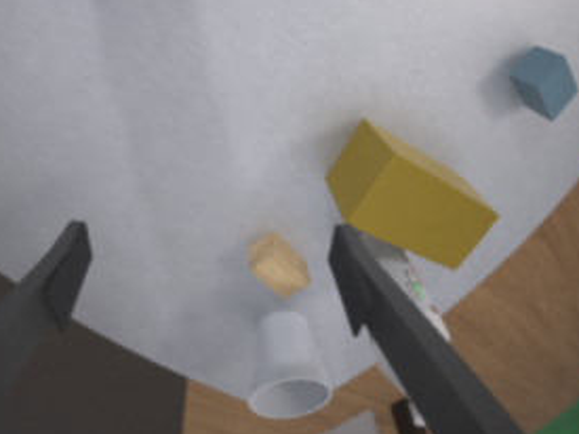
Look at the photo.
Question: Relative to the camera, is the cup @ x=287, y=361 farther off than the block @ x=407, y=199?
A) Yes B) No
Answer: A)

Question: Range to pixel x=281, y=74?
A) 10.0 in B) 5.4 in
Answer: A)

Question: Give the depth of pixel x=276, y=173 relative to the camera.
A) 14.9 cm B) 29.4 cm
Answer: B)

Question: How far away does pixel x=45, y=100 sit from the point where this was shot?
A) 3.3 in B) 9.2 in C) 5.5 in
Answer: B)

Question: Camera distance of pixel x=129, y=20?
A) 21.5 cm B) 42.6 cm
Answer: A)

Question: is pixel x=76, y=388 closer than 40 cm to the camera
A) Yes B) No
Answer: B)

